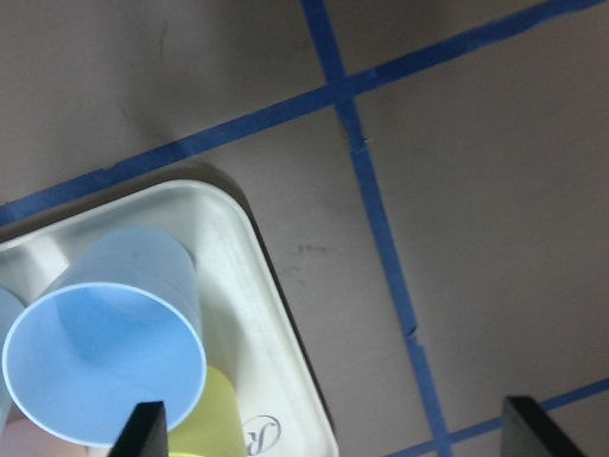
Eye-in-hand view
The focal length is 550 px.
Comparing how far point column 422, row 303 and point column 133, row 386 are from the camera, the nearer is point column 133, row 386.
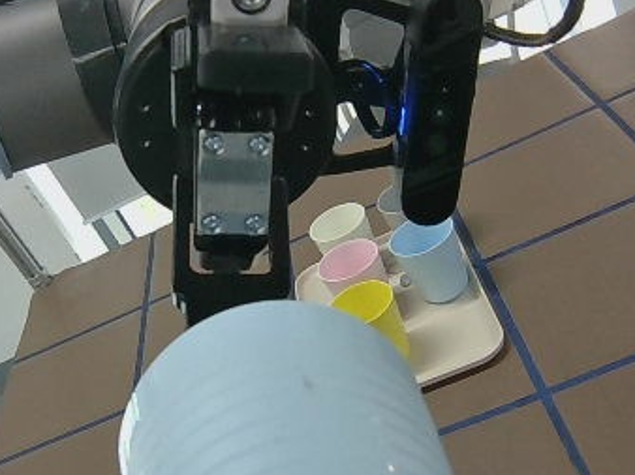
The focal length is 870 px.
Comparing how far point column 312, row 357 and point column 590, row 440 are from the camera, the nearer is point column 312, row 357.
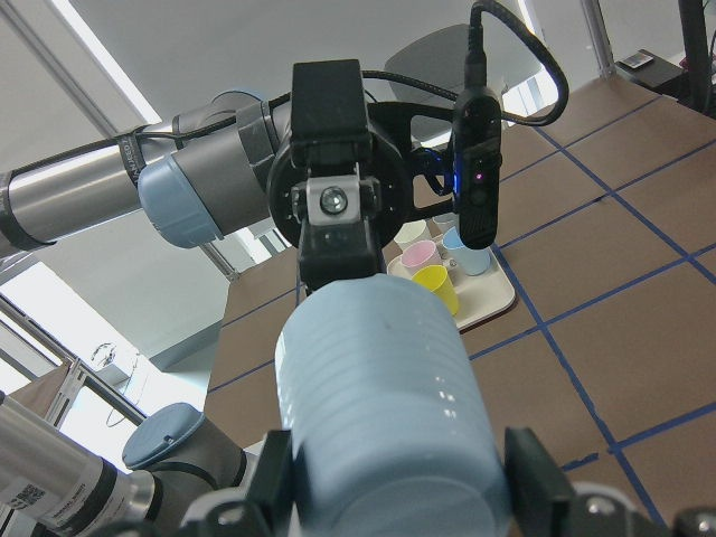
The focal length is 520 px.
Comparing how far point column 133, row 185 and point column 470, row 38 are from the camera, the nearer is point column 470, row 38.
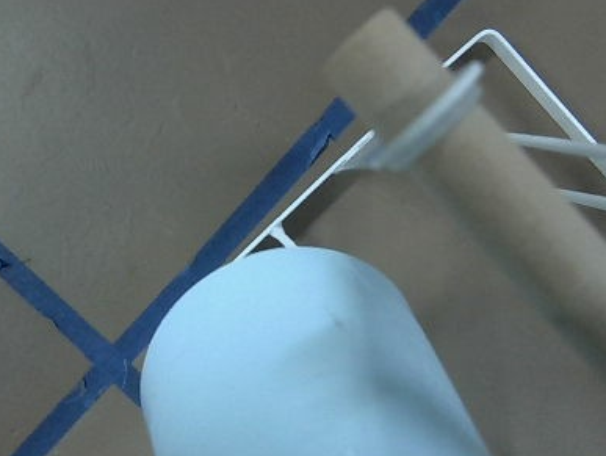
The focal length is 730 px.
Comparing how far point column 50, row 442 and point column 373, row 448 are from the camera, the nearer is point column 373, row 448.
